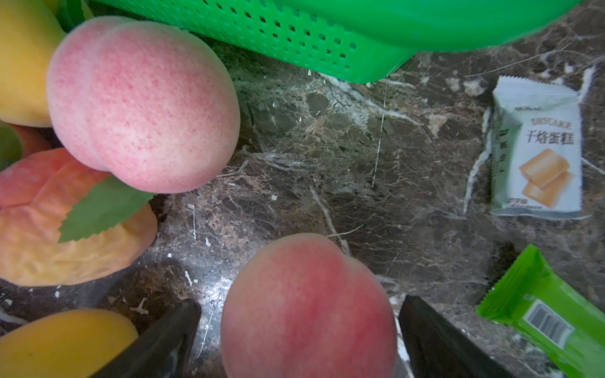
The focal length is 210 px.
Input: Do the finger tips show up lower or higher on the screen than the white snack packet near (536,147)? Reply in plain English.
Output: The finger tips are lower in the picture.
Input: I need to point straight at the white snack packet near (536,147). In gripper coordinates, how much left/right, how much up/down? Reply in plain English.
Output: The sideways and vertical offset from the gripper's axis to the white snack packet near (536,147) is 14.5 cm right and 4.9 cm up.
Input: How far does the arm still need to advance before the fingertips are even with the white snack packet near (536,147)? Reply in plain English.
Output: The approach depth from the fingertips to the white snack packet near (536,147) is about 6.6 cm.
